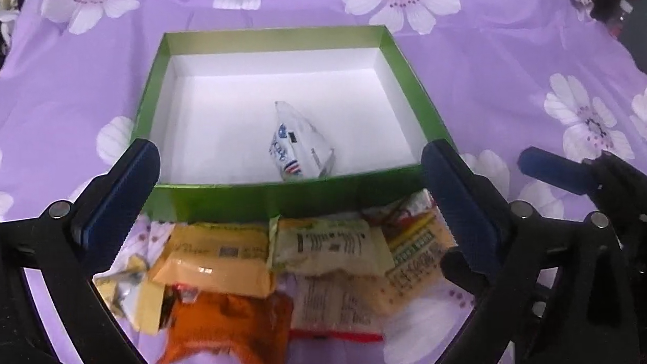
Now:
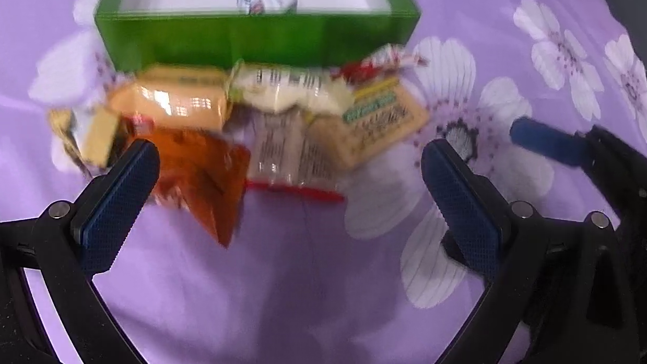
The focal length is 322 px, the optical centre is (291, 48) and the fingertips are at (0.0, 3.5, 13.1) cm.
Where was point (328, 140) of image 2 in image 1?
[367, 293]
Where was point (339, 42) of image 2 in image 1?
[375, 189]
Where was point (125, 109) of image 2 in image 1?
[169, 280]
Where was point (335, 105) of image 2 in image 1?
[375, 266]
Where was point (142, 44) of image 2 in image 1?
[176, 200]
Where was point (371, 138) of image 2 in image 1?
[409, 285]
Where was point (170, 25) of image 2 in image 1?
[207, 191]
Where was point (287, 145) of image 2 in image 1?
[328, 297]
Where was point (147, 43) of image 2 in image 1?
[182, 200]
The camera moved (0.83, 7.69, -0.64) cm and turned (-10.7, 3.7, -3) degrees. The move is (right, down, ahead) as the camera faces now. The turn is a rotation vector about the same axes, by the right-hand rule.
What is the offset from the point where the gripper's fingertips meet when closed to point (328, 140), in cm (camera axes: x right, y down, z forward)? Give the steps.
In image 1: (367, 293)
Lens distortion: too large to triangulate
Depth ≈ 21.1 cm
Right of the camera ≈ 2.5 cm
Down from the camera ≈ 6.3 cm
Offset = (right, down, depth) − fingertips = (2.5, 6.3, 21.1) − (0.0, 3.5, 13.1) = (2.5, 2.8, 8.0) cm
Between the fingers? no
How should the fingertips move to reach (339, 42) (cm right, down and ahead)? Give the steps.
In image 1: (375, 189)
Lens distortion: too large to triangulate
Depth ≈ 26.6 cm
Right of the camera = (x − centre x) × depth / focal length = (339 − 291) × 26.6 / 322 = 4.0 cm
Down from the camera = (y − centre y) × depth / focal length = (42 − 48) × 26.6 / 322 = -0.5 cm
Offset = (right, down, depth) − fingertips = (4.0, -0.5, 26.6) − (0.0, 3.5, 13.1) = (4.0, -4.0, 13.5) cm
Between the fingers? no
